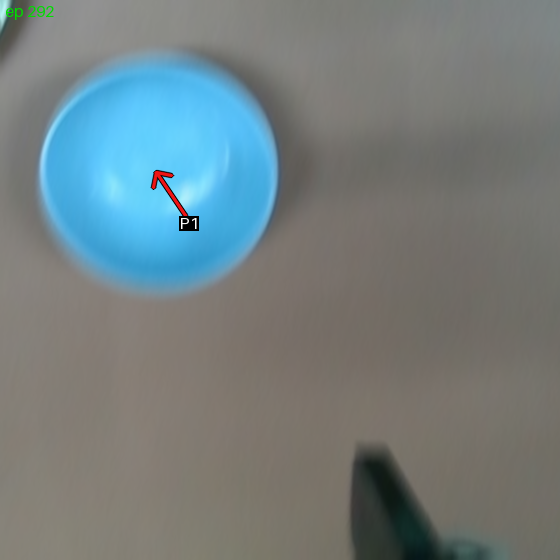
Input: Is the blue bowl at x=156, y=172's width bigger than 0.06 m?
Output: yes
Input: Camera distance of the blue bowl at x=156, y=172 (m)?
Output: 0.435
